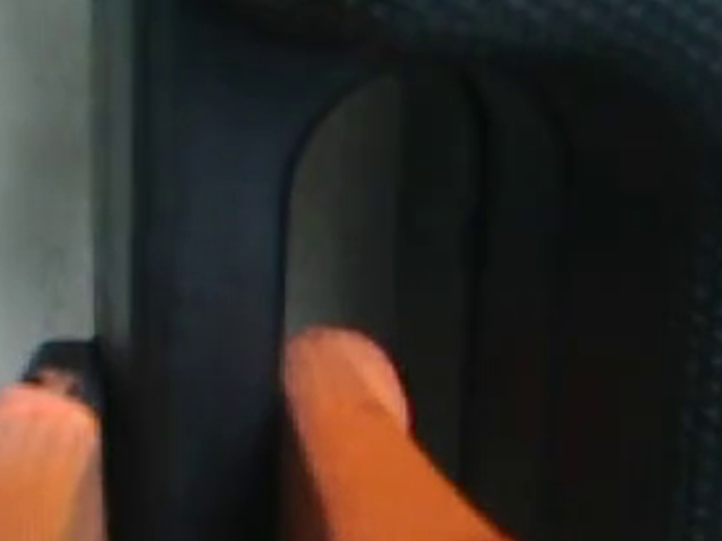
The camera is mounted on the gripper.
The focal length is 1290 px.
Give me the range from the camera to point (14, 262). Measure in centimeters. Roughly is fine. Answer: 17
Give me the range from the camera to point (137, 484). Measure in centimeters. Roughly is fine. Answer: 10
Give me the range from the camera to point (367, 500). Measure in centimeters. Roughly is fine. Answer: 9
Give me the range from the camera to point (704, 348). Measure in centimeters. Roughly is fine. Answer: 11
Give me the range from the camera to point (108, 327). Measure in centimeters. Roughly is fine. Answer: 11
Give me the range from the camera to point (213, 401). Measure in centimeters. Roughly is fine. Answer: 10
